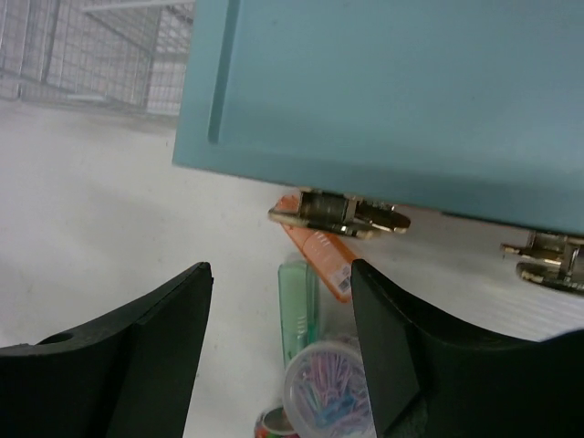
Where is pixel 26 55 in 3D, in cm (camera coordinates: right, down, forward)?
(-31.8, -19.8, 42.3)

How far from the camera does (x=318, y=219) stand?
0.396 ft

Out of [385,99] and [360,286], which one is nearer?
[385,99]

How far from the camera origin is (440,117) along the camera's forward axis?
79 millimetres

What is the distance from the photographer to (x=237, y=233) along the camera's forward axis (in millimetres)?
283

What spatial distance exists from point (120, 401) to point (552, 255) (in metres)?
0.161

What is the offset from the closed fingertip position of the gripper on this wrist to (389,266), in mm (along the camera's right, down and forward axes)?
(66, 10, 80)

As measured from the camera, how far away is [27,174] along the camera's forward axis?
42.3 cm

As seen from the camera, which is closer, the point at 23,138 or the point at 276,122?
the point at 276,122

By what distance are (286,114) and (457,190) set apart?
0.154ft

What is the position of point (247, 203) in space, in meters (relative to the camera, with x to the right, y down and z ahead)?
(-0.036, -0.014, 0.279)

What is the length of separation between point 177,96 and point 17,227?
28.8 cm

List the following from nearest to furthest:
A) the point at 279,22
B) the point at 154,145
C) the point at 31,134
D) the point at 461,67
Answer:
the point at 461,67, the point at 279,22, the point at 154,145, the point at 31,134

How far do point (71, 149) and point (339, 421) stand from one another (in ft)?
1.231

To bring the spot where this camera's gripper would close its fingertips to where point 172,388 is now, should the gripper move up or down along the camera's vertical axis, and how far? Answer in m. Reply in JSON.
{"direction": "down", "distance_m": 0.028}

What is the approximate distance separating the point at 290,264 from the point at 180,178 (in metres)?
0.131

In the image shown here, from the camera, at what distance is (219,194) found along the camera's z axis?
0.292m

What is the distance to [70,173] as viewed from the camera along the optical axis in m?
0.385

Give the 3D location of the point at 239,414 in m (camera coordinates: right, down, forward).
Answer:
(-0.043, 0.151, 0.281)

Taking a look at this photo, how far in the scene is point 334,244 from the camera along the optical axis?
23.3cm

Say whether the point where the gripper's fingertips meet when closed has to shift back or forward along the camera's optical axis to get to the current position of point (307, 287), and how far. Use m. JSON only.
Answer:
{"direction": "forward", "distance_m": 0.095}

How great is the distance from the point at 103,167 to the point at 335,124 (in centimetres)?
33.8

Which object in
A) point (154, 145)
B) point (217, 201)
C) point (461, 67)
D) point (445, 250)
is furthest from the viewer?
point (154, 145)

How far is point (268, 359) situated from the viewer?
269mm

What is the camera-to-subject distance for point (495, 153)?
74mm

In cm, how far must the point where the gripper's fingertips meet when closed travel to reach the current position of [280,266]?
10.7

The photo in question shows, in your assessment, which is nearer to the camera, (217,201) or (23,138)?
(217,201)
